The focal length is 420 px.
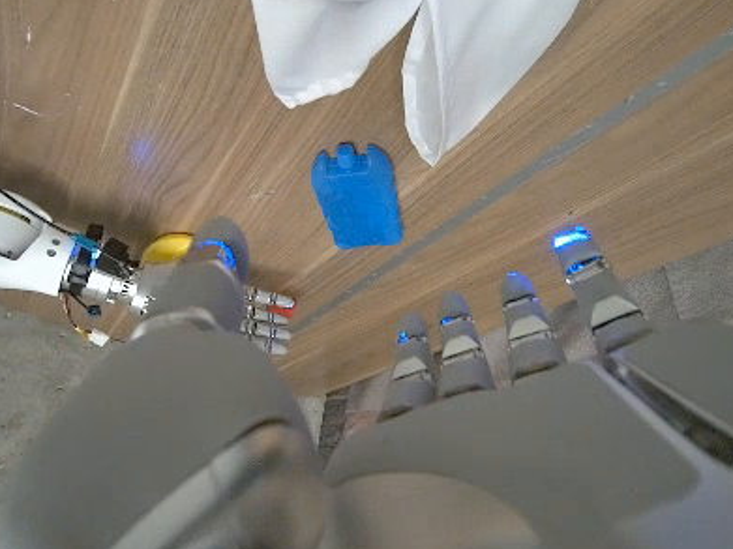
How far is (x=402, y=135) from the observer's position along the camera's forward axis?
415mm

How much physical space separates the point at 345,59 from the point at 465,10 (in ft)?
0.281

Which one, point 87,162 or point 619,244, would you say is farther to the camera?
point 619,244

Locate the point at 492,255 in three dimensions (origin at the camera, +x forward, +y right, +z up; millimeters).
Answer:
(560, 167, 22)

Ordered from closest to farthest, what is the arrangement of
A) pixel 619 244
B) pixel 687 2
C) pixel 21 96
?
pixel 687 2
pixel 21 96
pixel 619 244

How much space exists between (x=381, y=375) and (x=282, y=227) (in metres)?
0.492

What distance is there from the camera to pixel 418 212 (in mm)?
501

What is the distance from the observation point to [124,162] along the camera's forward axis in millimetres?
460

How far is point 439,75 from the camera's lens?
11.47 inches

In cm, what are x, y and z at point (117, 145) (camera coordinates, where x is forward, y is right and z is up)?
(44.1, -26.7, 12.7)

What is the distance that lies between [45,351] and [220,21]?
747 mm

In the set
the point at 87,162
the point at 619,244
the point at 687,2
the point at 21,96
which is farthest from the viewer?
the point at 619,244

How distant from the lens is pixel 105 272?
45.8 cm

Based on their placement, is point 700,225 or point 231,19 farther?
point 700,225

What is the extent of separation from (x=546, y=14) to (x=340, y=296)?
1.481ft

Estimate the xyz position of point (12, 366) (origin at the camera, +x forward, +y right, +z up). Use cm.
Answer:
(74.0, -65.3, -15.6)

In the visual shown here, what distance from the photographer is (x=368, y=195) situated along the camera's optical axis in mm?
450

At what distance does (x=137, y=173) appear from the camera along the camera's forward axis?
470 millimetres

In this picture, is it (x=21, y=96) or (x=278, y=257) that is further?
(x=278, y=257)

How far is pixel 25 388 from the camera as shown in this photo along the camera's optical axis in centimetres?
73.8

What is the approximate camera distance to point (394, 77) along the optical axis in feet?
1.205

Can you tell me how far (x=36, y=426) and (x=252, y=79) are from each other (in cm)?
73.6

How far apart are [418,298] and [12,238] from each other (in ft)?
1.682
